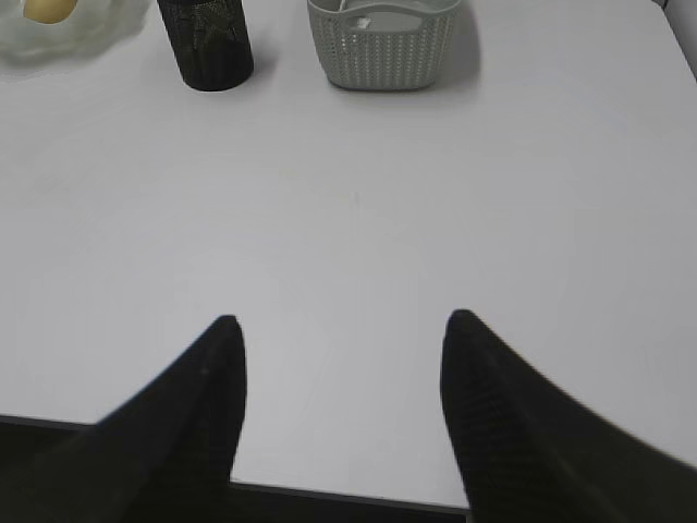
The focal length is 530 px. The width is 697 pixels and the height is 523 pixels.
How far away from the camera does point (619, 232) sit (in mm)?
418

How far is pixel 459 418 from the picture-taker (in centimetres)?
10.8

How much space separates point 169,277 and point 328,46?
0.254 metres

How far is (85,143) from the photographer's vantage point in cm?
50.9

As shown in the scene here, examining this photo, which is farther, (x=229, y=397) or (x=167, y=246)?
(x=167, y=246)

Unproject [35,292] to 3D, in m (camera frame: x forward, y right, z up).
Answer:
(0.408, -0.239, -0.038)

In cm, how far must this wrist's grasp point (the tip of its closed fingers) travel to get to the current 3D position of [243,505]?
24.3

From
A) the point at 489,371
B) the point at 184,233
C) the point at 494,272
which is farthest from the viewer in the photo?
the point at 184,233

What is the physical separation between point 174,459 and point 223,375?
2.5cm

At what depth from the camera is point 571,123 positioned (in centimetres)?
49.6

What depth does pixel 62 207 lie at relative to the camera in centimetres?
46.1

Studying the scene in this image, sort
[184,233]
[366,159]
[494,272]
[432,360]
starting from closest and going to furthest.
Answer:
[432,360], [494,272], [184,233], [366,159]

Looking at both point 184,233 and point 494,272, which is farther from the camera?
point 184,233

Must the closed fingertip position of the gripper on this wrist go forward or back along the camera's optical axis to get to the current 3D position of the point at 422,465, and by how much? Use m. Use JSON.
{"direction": "forward", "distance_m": 0.198}

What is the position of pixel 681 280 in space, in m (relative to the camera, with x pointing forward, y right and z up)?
(0.390, 0.239, -0.028)

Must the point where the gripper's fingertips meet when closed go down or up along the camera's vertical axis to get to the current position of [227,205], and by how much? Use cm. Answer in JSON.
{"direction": "up", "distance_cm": 5.6}

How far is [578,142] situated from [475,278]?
18.1 cm

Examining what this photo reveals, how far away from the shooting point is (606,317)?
14.73 inches

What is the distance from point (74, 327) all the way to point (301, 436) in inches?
7.34

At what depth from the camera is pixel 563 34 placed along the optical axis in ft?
1.904

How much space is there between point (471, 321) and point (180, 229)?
36.8 cm

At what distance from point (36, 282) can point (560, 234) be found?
40.6 centimetres

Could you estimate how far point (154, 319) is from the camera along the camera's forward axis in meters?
0.389

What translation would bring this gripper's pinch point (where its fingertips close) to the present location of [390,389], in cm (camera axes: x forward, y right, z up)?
(22.8, 2.7, -7.1)

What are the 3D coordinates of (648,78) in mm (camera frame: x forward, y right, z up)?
(530, 293, 160)

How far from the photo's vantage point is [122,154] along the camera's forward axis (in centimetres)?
49.9
